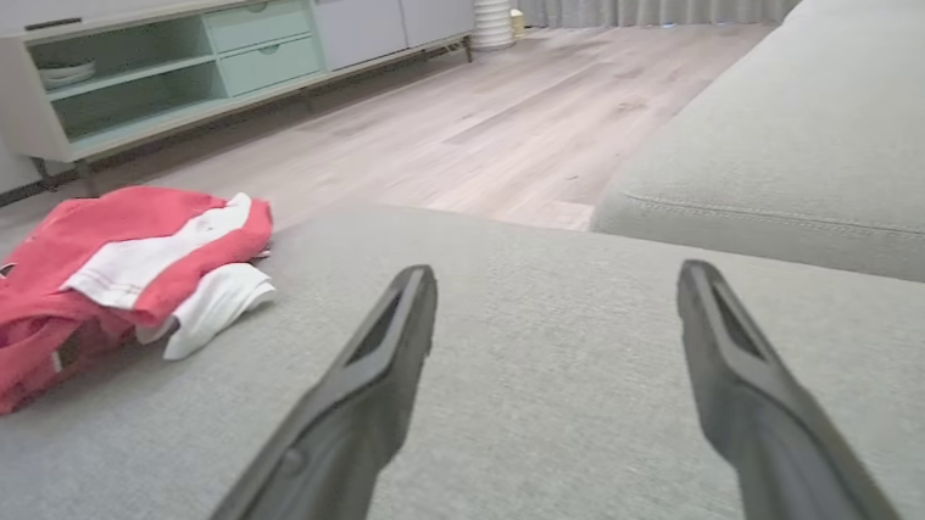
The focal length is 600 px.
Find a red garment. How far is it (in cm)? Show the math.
Position in the image: (127, 245)
Edge pixels: (28, 238), (101, 357)
Apparent size = sqrt((101 - 28)^2 + (357 - 238)^2) = 140 px
Real size: about 8.8 cm
Distance = focal length * real size / apparent size = 600 * 8.8 / 140 = 37.7 cm
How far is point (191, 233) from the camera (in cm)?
45.7
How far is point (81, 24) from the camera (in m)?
1.73
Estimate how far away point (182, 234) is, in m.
0.45
